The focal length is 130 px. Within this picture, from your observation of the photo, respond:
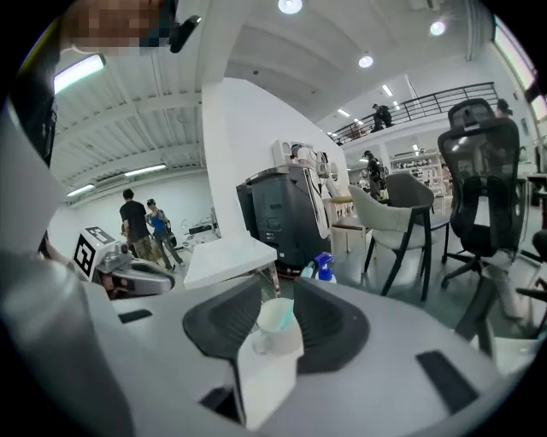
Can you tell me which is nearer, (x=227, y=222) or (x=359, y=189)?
(x=359, y=189)

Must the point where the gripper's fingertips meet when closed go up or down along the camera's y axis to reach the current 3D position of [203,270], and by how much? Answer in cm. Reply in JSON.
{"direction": "down", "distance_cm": 23.0}

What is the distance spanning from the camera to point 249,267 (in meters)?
0.617

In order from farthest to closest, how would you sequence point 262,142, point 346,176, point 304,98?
point 304,98 → point 346,176 → point 262,142

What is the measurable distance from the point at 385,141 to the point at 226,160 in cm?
566.3

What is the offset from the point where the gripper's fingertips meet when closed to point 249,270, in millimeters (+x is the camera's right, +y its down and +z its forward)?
(-134, 225, 508)

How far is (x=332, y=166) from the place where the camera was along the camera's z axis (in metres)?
3.483

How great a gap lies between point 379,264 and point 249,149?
2.576 metres

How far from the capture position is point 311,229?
1.191 metres

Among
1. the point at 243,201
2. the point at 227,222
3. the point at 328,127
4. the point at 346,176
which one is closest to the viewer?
the point at 227,222

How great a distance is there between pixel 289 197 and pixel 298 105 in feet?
21.128

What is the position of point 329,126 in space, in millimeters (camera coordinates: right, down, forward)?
(2720, -4604, 5696)

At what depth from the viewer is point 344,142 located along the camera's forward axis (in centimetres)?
540.5

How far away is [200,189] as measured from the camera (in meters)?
4.048

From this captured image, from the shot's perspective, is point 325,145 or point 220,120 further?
point 325,145

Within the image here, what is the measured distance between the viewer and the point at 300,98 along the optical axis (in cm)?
456.5

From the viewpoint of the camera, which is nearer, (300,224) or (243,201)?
(300,224)

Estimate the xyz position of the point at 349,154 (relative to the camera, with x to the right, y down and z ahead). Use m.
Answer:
(3.323, -2.784, 5.216)

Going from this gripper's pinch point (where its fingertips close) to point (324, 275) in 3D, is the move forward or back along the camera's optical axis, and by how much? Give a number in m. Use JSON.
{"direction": "forward", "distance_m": 0.136}

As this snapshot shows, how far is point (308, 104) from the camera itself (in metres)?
4.939

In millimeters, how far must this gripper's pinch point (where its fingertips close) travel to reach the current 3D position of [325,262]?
170

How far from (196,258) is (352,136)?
7071mm

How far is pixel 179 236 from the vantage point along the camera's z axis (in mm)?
3721

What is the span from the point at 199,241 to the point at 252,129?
7.333 ft

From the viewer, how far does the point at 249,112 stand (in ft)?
7.303

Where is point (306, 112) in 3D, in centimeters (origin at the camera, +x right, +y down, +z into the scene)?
(145.9, -514.3, 537.6)

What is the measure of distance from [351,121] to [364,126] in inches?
32.03
